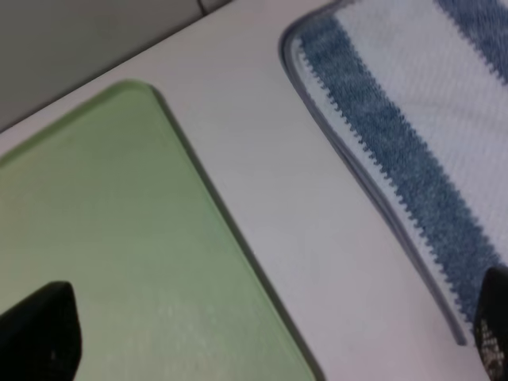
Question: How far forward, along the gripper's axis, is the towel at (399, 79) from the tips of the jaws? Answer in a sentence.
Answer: Along the gripper's pointing direction, the towel at (399, 79) lies ahead of the fingertips by 35.4 centimeters.

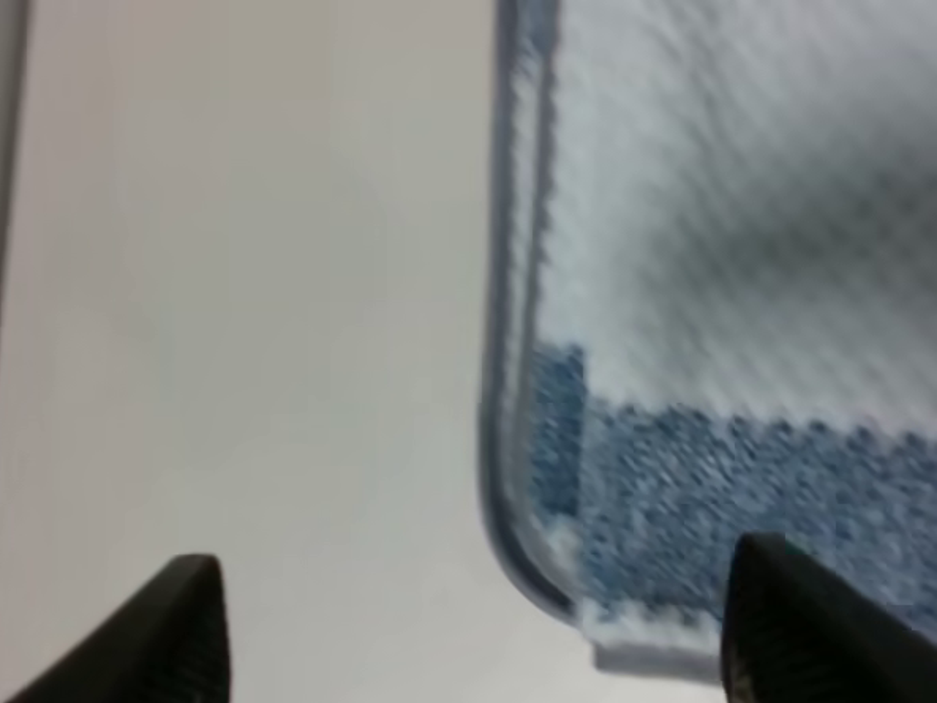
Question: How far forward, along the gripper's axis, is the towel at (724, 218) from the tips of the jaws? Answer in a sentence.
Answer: Along the gripper's pointing direction, the towel at (724, 218) lies ahead of the fingertips by 9.0 centimeters.

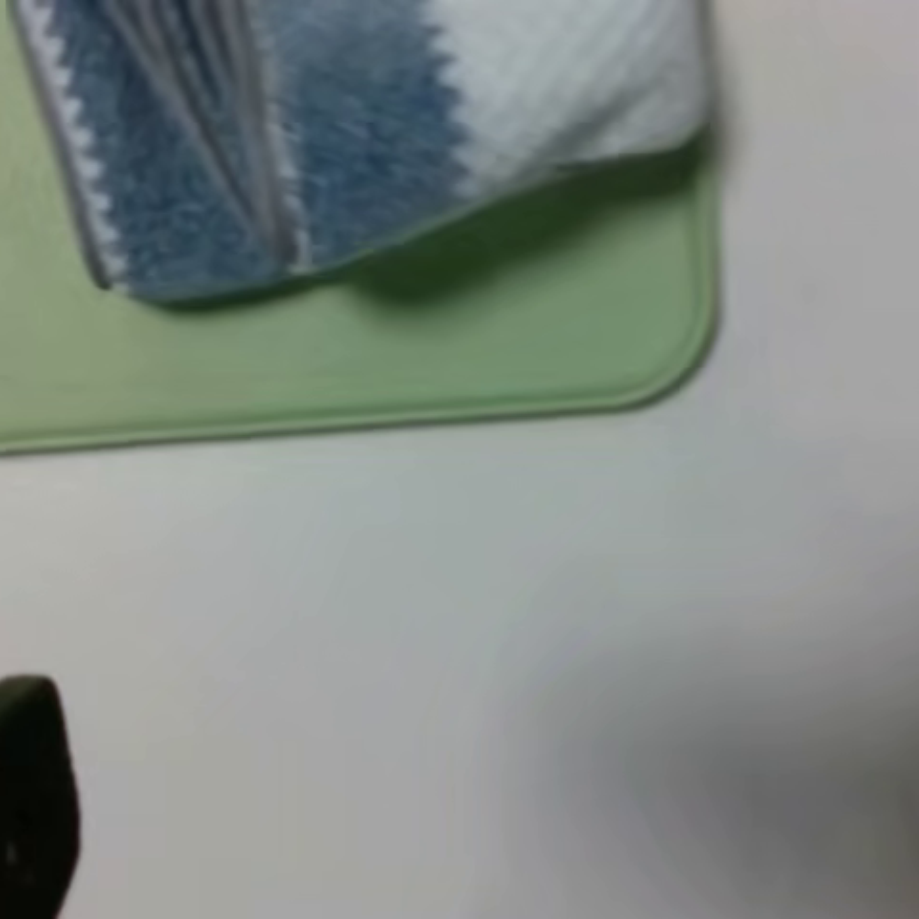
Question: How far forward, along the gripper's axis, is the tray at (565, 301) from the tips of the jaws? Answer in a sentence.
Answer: Along the gripper's pointing direction, the tray at (565, 301) lies ahead of the fingertips by 25.8 centimeters.

